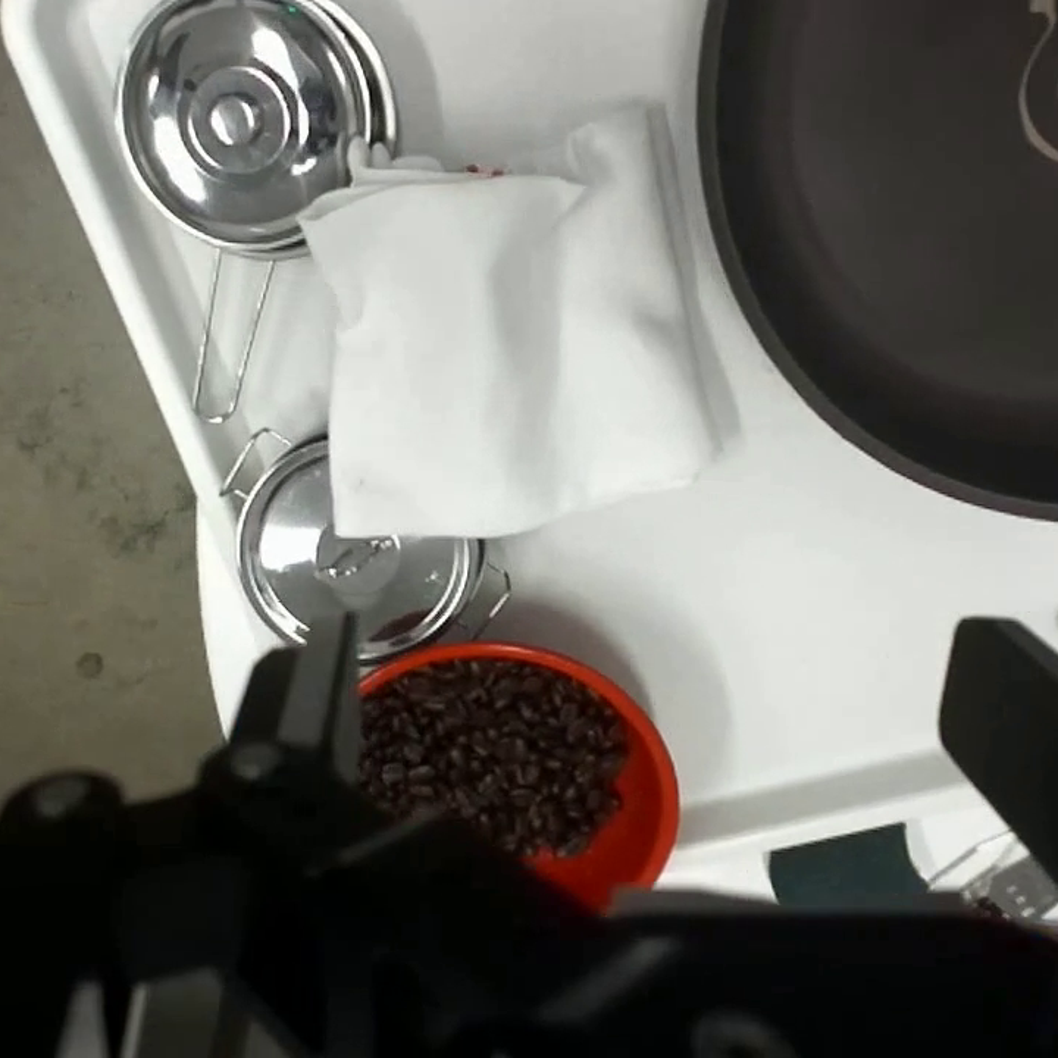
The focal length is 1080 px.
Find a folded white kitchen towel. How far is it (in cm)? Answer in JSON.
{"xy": [516, 346], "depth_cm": 40.3}
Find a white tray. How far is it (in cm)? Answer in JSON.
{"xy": [810, 639], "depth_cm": 49.7}
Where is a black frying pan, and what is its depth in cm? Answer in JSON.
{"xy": [1045, 265], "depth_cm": 41.9}
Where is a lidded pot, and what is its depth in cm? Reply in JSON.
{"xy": [301, 548], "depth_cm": 45.4}
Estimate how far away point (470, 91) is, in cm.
42.3
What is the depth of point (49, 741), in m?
1.472
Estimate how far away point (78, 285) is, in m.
1.242
